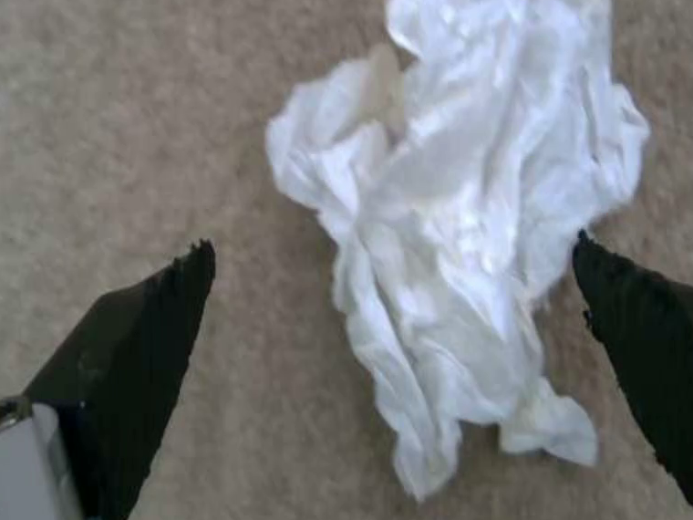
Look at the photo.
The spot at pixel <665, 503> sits 12 cm from the camera.
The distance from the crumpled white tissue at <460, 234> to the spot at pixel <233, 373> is 7 cm.
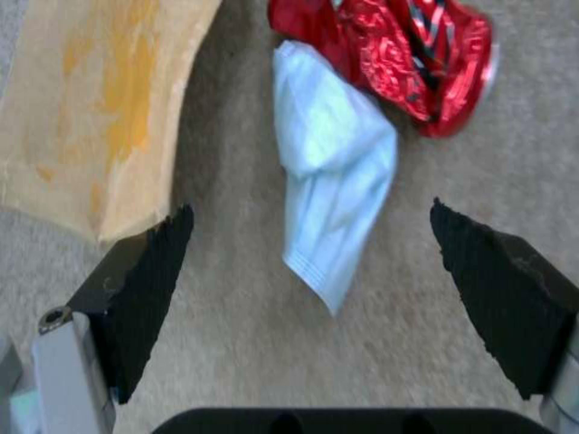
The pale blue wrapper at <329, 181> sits 16 cm from the camera.
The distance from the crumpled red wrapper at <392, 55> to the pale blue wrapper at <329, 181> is 6 cm.
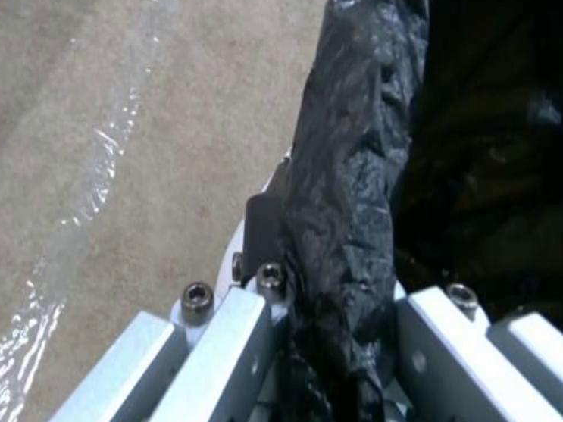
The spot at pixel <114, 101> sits 55 cm from the camera.
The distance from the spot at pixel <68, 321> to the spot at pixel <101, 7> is 41 cm.
